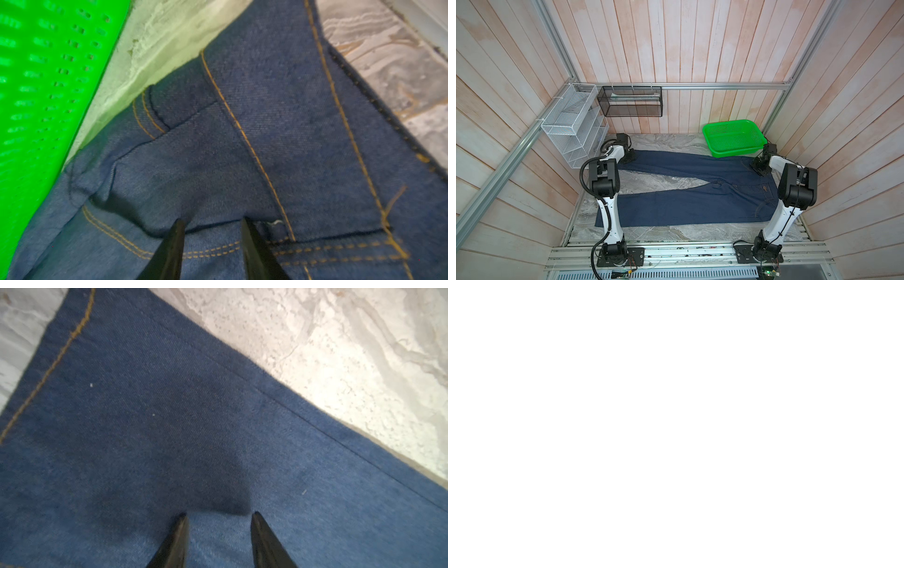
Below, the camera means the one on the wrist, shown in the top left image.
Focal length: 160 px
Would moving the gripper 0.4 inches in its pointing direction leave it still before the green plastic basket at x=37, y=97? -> Yes
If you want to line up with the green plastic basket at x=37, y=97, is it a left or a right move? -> The green plastic basket at x=37, y=97? left.
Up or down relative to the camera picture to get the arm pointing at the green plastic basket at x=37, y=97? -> Up, as the camera sees it.
